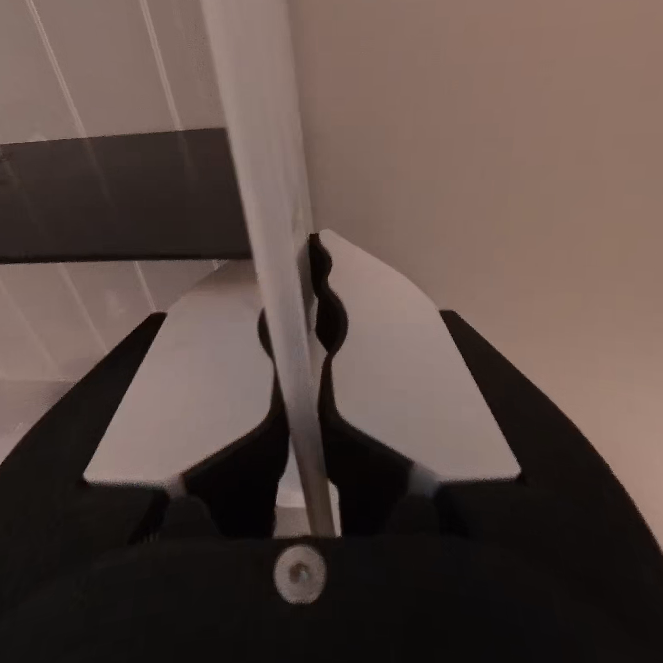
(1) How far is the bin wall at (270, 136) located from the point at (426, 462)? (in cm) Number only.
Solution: 5.6
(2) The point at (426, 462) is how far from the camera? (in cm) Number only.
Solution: 7.1
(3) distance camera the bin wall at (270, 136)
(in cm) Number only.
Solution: 6.7
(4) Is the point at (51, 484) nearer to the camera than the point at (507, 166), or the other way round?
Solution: point at (51, 484)
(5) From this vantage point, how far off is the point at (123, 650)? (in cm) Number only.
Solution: 4.9
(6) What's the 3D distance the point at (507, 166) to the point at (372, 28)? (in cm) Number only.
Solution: 5.9
